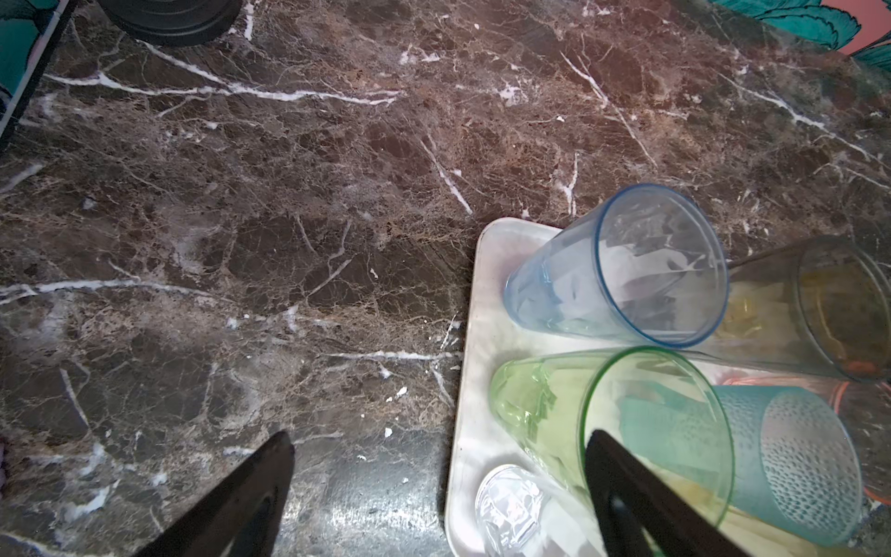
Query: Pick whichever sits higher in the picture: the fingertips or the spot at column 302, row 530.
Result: The fingertips
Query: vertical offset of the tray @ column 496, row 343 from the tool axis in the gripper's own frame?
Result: Down 9.3cm
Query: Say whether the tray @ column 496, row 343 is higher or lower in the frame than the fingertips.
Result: Higher
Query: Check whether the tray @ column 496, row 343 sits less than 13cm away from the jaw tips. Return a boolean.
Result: False
